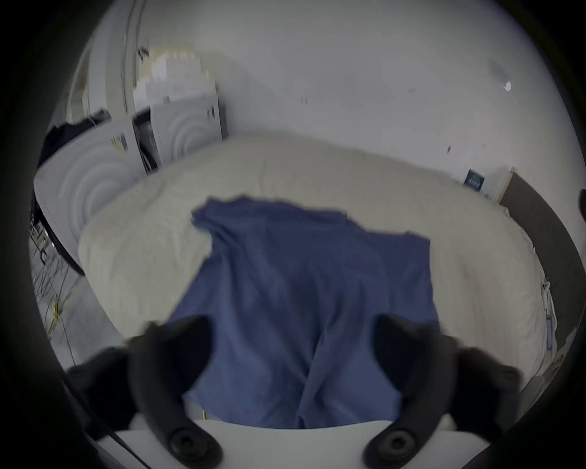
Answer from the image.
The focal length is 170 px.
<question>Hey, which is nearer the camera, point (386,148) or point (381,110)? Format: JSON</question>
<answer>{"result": "point (381,110)"}</answer>
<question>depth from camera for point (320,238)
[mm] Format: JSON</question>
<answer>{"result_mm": 323}</answer>
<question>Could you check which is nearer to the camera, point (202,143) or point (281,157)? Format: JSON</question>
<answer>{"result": "point (281,157)"}</answer>
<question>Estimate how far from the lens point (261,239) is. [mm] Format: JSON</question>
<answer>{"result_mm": 309}</answer>
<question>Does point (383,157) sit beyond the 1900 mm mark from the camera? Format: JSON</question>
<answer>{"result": false}</answer>
